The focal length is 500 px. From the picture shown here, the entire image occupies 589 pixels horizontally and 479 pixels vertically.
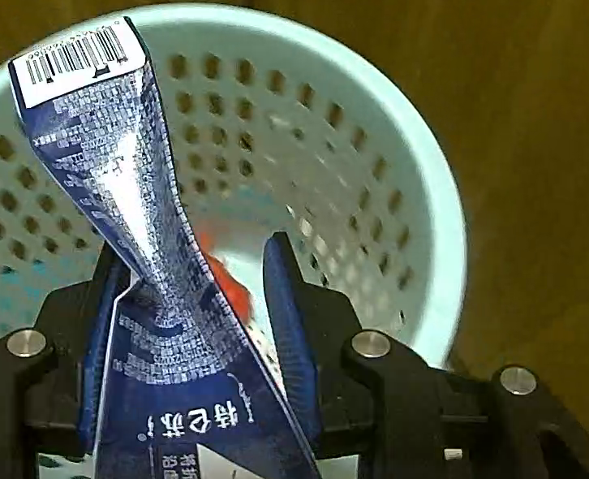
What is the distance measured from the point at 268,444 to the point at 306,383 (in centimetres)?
1.2

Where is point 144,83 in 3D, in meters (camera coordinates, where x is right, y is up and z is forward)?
(-0.036, 0.037, 0.112)

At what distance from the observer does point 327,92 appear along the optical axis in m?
0.259

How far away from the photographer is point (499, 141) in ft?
1.435

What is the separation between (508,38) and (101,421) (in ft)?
1.316

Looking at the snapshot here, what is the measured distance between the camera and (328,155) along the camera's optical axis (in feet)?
0.961

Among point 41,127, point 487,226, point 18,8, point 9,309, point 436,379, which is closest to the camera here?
point 436,379

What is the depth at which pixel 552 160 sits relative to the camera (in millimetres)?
385

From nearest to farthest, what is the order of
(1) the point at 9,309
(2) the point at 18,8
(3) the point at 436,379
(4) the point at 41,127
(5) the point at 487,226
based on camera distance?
(3) the point at 436,379 < (4) the point at 41,127 < (1) the point at 9,309 < (2) the point at 18,8 < (5) the point at 487,226

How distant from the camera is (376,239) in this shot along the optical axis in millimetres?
275

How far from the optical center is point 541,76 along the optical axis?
0.351 m

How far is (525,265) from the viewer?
0.487m

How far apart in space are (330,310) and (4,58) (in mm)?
526

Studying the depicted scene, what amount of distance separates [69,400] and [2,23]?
506 millimetres

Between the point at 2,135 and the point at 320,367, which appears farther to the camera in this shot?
the point at 2,135

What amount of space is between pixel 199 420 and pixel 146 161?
2.21 inches

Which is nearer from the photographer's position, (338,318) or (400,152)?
(338,318)

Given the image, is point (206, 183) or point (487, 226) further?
point (487, 226)

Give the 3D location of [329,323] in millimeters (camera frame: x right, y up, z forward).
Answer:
(7, -16, 94)

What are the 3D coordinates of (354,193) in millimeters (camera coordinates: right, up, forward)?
(35, 26, 289)

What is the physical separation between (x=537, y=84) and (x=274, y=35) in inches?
9.38

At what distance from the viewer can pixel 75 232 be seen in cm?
34.4

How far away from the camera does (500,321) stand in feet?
1.899
